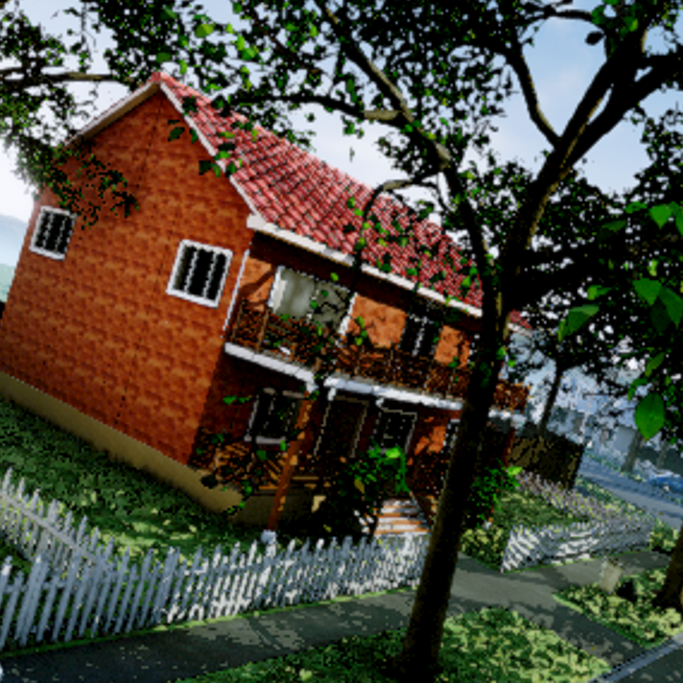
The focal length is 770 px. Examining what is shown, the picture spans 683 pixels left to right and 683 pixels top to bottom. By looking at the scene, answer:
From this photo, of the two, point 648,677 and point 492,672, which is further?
point 648,677

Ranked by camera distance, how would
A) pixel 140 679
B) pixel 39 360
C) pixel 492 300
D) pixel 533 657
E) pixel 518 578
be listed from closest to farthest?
pixel 140 679 → pixel 492 300 → pixel 533 657 → pixel 518 578 → pixel 39 360

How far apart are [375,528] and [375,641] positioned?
6022 millimetres

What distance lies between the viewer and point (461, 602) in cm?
1623

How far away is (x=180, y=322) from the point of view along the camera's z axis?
1942 centimetres

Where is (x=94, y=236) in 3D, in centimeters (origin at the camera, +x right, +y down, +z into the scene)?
(-672, -292, 2250)

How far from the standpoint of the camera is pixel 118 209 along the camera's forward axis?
865 inches

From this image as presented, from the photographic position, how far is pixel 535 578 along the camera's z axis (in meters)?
19.8

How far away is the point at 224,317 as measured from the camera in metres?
18.4

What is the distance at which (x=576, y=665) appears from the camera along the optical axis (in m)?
14.5

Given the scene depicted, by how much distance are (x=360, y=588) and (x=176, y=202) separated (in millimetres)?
10911

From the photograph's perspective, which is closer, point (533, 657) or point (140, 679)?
point (140, 679)

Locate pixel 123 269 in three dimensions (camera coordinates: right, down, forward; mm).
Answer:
(-5652, -1889, 21337)

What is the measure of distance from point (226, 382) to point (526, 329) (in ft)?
42.4

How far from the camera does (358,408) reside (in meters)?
23.1

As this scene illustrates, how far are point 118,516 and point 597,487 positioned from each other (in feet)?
118

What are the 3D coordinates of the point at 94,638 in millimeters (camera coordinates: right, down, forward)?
(-3276, 4048, 10824)

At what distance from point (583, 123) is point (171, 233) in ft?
40.0

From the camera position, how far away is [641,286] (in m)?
2.02

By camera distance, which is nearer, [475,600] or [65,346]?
[475,600]

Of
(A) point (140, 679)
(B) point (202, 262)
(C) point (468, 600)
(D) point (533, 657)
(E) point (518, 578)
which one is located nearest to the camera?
(A) point (140, 679)

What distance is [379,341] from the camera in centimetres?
2246

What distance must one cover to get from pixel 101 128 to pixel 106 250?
3784 mm
